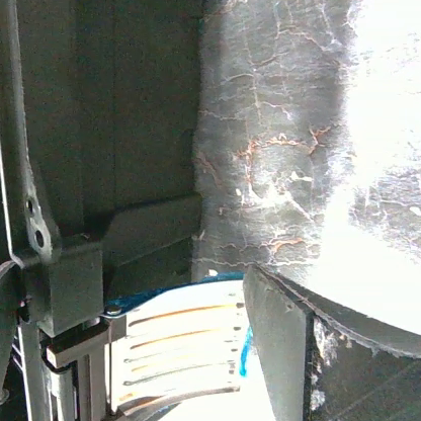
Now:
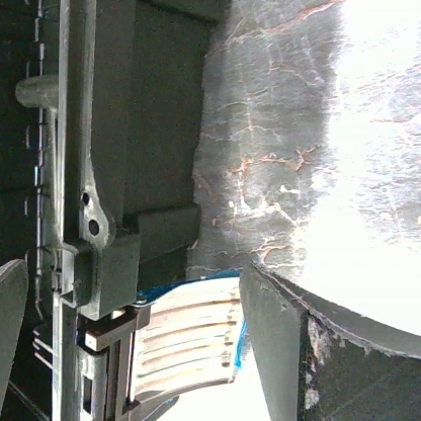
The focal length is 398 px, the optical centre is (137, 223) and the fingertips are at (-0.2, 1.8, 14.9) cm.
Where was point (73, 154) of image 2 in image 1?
[14, 154]
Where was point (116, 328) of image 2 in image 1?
[82, 343]
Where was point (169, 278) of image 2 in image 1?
[165, 277]
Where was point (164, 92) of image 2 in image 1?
[144, 68]
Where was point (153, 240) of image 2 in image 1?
[136, 238]
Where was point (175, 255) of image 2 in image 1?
[174, 250]
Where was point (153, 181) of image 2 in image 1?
[138, 171]
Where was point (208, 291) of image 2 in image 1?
[205, 296]
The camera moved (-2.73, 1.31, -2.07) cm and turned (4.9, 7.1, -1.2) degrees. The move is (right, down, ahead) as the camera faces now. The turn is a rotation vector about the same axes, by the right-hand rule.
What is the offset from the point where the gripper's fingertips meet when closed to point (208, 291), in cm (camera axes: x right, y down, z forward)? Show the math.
Same point in image 1: (205, 296)
Lens distortion: small
Without the rotation = (205, 296) rotated by (-4.9, -7.1, 1.2) degrees = (154, 332)
Shift in x = 154 − 208 = -54 px
Pixels from centre = 154 − 137 = 17 px
Depth = (focal length × move right − pixels from centre × move ahead) ÷ shift = (398 × (-2.73) − 17 × (-2.07)) ÷ (-54) = (-1086.54 − (-35.19)) ÷ (-54) = -1051.35 ÷ (-54) = 19.5 cm
Right of the camera = (x − centre x) × depth ÷ focal length = (208 − 137) × 19.5 ÷ 398 = 3.5 cm
Down from the camera = (y − centre y) × depth ÷ focal length = (291 − 223) × 19.5 ÷ 398 = 3.3 cm
Offset = (right, down, depth) − fingertips = (3.5, 3.3, 19.5) − (-0.2, 1.8, 14.9) = (3.7, 1.5, 4.6) cm
Between the fingers? no
